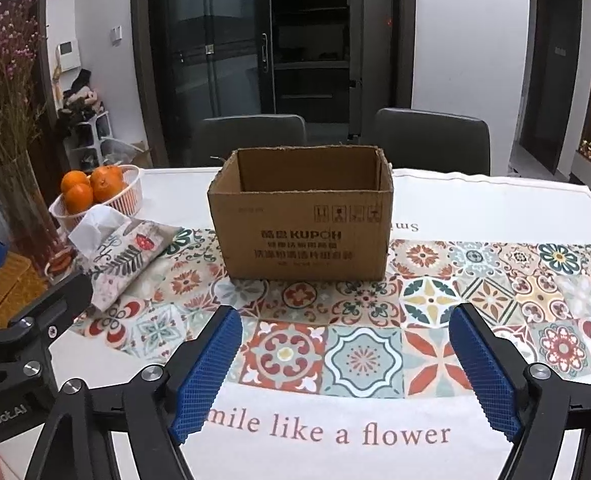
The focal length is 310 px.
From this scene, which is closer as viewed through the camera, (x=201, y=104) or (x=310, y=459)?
(x=310, y=459)

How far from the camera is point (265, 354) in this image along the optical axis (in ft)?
1.182

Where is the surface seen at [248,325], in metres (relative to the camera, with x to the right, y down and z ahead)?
(-0.064, 0.111, 0.398)

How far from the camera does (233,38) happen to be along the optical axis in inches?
56.27

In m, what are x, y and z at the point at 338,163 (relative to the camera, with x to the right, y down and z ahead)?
(0.067, -0.122, 0.484)

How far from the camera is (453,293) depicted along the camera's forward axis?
400 mm

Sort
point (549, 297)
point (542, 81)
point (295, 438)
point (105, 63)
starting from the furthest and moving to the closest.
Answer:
point (542, 81)
point (105, 63)
point (549, 297)
point (295, 438)

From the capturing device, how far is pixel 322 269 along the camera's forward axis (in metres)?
0.435

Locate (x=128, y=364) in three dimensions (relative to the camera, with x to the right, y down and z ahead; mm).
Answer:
(-228, 164, 352)

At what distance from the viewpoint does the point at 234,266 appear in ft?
1.480

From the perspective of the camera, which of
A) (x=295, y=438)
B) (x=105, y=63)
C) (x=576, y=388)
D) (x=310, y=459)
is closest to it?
(x=576, y=388)

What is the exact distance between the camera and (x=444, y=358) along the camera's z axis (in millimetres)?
320

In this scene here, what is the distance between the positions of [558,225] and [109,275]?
2.785ft

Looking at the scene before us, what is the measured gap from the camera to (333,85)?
5.551ft

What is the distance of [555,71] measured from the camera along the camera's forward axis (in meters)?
1.945

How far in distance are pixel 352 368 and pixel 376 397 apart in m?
0.046

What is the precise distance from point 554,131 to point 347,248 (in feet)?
10.510

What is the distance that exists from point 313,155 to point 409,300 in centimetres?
26.4

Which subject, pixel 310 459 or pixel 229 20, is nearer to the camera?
pixel 310 459

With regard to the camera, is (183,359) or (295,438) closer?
(183,359)

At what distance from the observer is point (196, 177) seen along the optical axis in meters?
0.804

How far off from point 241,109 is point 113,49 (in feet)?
3.202

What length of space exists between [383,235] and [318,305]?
12.7cm
